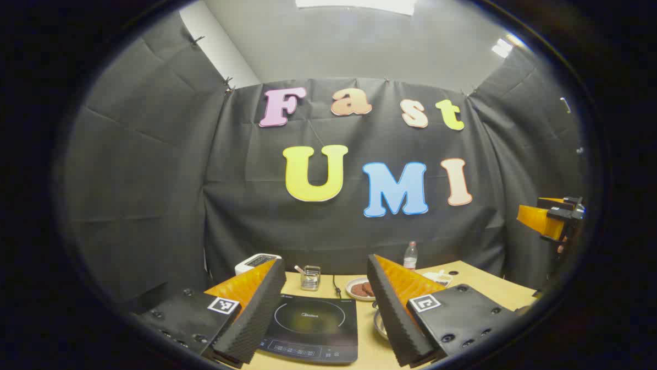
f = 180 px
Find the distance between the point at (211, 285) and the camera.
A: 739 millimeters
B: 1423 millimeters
A
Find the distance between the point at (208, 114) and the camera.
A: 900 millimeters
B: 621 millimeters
A
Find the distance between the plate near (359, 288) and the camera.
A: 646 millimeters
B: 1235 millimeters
A
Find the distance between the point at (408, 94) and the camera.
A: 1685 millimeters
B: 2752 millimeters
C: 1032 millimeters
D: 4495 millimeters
C
